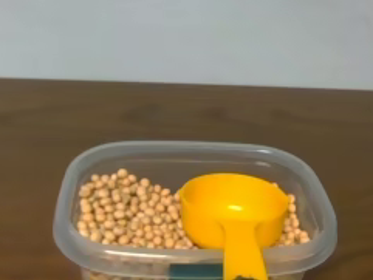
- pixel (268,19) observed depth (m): 0.602
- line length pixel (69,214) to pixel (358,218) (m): 0.239
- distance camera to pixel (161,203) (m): 0.333
